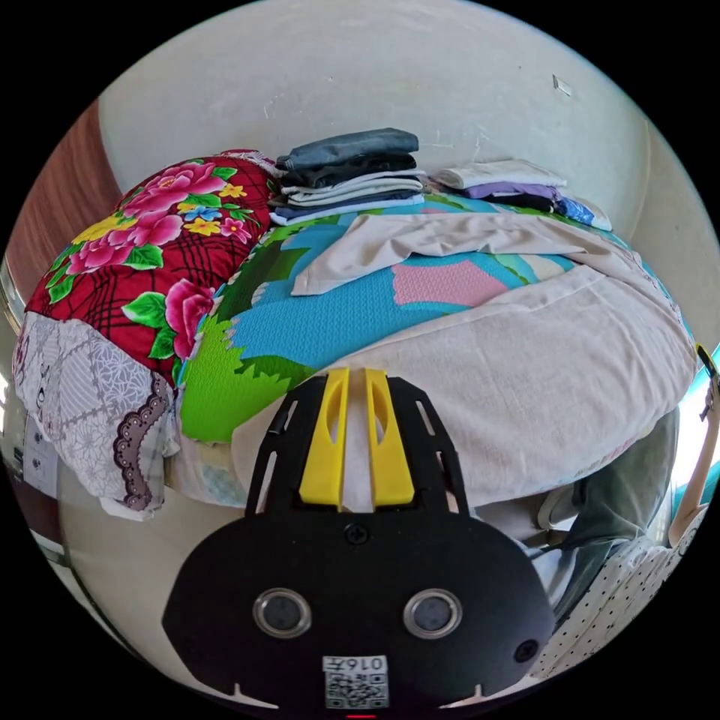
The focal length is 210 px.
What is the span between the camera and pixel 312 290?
321 millimetres

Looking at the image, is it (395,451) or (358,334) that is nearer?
(395,451)

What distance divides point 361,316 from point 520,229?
19.77 inches

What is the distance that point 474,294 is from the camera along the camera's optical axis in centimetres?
29.5

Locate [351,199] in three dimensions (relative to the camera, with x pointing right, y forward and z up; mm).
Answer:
(-35, 522, 505)

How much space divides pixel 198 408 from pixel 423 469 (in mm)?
314

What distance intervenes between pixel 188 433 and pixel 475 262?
1.836 feet

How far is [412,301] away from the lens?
0.989 ft

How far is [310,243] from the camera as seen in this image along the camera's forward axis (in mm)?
450

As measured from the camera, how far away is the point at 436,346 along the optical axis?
0.24 metres

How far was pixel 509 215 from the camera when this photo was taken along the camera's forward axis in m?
0.46

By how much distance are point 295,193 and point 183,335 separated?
52.1 centimetres

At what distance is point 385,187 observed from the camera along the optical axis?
48.7cm

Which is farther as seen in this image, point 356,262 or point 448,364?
point 356,262

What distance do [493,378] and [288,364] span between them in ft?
0.82

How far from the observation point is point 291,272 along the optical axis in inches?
14.91

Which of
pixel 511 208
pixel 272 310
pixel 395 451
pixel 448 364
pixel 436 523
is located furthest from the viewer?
pixel 511 208

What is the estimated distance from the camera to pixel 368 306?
1.002ft

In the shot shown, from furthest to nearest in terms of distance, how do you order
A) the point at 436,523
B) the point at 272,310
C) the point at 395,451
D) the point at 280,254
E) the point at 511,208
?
the point at 511,208, the point at 280,254, the point at 272,310, the point at 395,451, the point at 436,523

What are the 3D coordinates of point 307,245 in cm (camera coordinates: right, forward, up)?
(-13.2, 44.5, 28.6)

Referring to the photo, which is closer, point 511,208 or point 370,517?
point 370,517

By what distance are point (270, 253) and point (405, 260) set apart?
0.33 m

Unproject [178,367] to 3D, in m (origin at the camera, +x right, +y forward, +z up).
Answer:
(-0.292, 0.259, -0.002)
